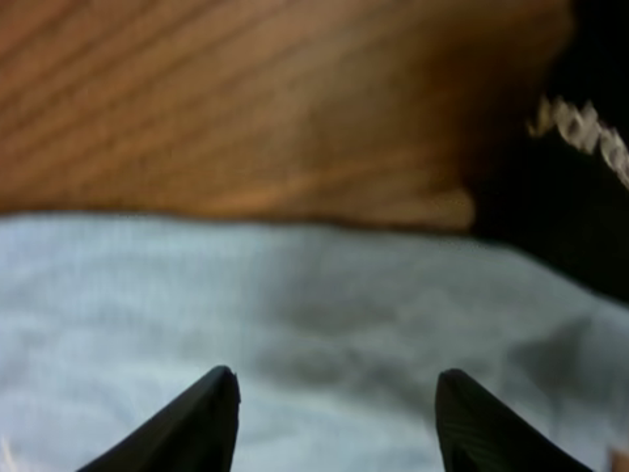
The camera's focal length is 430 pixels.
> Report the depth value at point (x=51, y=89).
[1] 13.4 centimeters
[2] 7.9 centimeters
1
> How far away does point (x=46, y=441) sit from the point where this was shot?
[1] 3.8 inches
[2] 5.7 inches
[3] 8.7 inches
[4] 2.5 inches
3
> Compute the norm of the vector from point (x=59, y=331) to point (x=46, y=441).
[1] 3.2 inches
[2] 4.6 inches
1
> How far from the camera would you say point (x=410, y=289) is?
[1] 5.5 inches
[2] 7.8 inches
1
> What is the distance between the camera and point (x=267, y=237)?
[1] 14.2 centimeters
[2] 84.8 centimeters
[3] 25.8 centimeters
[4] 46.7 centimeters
1
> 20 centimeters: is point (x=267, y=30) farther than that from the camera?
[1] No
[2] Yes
1
